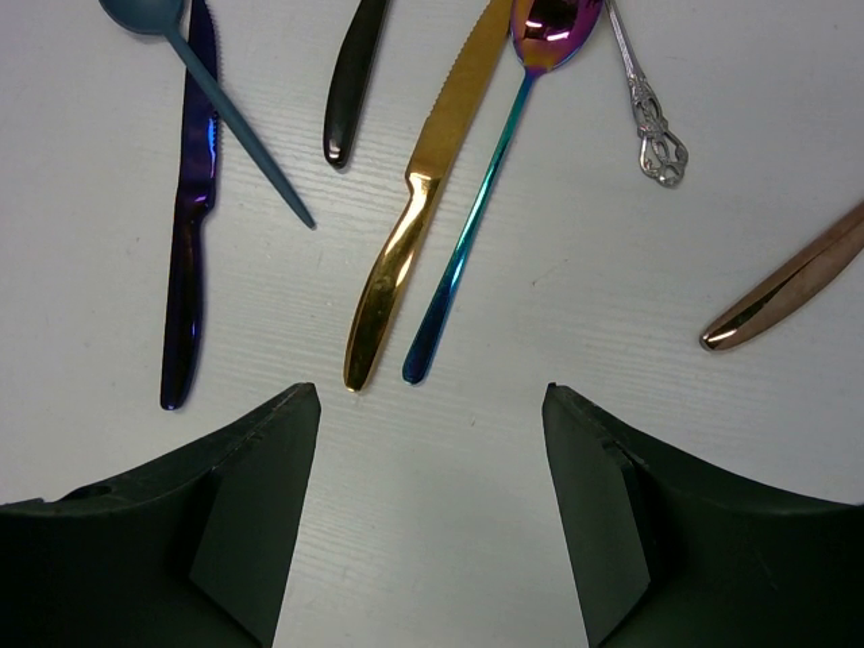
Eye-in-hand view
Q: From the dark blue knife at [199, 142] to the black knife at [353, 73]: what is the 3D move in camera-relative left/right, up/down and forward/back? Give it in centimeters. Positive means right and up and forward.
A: (+7.8, +2.9, -1.1)
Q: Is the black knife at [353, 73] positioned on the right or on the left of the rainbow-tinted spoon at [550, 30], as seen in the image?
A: left
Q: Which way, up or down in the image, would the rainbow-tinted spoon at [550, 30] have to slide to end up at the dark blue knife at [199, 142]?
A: down
